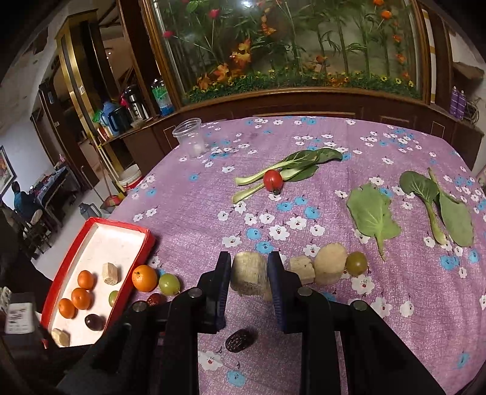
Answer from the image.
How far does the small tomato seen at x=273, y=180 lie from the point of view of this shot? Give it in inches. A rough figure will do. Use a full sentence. In camera coordinates, the small tomato seen at x=273, y=180 has a depth of 11 in.
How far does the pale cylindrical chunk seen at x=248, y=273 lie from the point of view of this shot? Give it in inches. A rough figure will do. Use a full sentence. In camera coordinates, the pale cylindrical chunk seen at x=248, y=273 has a depth of 4 in.
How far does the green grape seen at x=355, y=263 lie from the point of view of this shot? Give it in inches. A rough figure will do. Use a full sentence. In camera coordinates, the green grape seen at x=355, y=263 has a depth of 6 in.
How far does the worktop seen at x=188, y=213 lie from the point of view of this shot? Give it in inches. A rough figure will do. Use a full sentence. In camera coordinates, the worktop seen at x=188, y=213 has a depth of 12 in.
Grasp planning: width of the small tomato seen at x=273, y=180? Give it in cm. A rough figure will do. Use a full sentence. In reality, the small tomato seen at x=273, y=180 is 3 cm wide.
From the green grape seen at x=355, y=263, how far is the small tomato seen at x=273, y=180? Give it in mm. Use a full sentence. A string stretched from the green grape seen at x=355, y=263 to the small tomato seen at x=273, y=180 would measure 168 mm.
